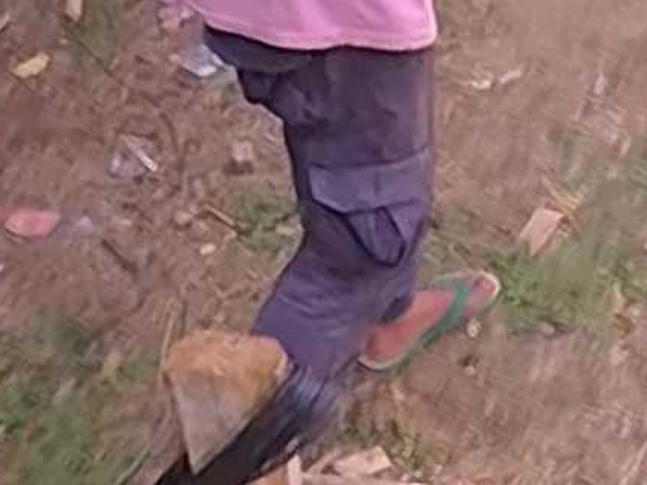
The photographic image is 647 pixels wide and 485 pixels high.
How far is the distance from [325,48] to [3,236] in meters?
1.20

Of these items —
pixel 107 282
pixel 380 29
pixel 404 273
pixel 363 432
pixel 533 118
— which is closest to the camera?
pixel 380 29

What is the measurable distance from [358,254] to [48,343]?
2.773ft

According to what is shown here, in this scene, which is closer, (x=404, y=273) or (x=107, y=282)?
(x=404, y=273)

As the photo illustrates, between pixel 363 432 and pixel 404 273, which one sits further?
pixel 363 432

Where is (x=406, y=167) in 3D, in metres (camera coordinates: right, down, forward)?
(0.095, -0.085, 1.392)

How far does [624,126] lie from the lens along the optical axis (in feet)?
7.70

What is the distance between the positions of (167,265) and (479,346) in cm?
61.1

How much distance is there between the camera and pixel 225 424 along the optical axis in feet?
2.16

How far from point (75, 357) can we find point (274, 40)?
3.074 feet

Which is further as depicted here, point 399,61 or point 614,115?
point 614,115

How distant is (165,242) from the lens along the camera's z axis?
7.452ft

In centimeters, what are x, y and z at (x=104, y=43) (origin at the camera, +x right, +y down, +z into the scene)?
(-48.7, -44.4, 282.7)

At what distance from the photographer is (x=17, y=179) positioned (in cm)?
244.2

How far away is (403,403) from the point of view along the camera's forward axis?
188.4cm

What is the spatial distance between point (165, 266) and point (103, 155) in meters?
0.39

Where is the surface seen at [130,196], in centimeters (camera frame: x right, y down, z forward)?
(-36.6, -8.6, 238.1)

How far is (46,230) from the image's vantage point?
7.556ft

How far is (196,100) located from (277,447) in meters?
2.01

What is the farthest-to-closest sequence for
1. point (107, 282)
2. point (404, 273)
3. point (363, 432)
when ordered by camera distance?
point (107, 282)
point (363, 432)
point (404, 273)

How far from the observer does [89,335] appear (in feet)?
6.80

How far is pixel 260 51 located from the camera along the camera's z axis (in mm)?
1289

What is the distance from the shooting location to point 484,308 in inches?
78.80
